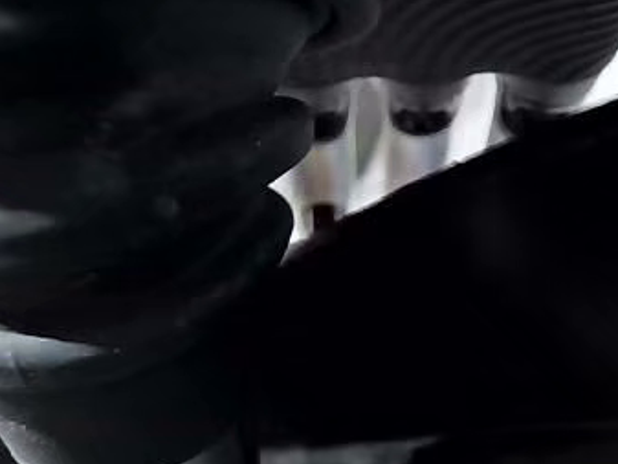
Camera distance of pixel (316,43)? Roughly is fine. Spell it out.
Seven centimetres
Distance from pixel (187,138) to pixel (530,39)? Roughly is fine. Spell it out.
Six centimetres
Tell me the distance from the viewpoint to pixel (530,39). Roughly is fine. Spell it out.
Nine centimetres
